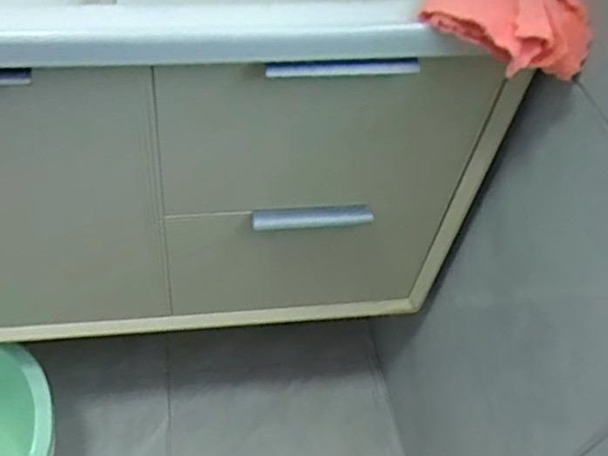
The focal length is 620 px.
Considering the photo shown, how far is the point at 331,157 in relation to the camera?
2.426ft

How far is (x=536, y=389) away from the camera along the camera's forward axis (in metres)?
0.73

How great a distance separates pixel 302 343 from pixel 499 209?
0.58m

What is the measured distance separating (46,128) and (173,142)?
5.14 inches

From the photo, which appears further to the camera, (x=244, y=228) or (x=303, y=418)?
(x=303, y=418)

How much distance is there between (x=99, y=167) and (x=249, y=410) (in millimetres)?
651

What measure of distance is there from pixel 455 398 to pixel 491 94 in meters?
0.49

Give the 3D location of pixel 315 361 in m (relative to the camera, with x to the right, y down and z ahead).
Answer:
(0.021, 0.261, 1.227)

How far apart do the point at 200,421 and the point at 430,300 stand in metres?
0.49

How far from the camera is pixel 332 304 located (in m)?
0.96

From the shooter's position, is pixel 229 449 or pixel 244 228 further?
pixel 229 449

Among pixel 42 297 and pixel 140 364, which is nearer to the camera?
pixel 42 297

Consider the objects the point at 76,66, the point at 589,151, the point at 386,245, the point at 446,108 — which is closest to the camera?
the point at 76,66

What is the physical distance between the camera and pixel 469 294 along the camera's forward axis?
2.890ft

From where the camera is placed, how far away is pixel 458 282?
898mm

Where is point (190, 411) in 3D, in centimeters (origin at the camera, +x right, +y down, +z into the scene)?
(-21.2, 34.0, 114.0)

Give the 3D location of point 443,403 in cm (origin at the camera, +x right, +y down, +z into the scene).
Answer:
(21.5, 27.1, 98.9)

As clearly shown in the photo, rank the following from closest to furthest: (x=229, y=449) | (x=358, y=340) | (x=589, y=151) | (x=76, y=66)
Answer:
(x=76, y=66), (x=589, y=151), (x=229, y=449), (x=358, y=340)

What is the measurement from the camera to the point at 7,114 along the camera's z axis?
22.36 inches

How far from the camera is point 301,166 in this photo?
0.74 m

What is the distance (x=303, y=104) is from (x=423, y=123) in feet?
0.50

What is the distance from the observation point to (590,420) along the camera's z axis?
0.64 meters

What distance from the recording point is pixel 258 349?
1.22m
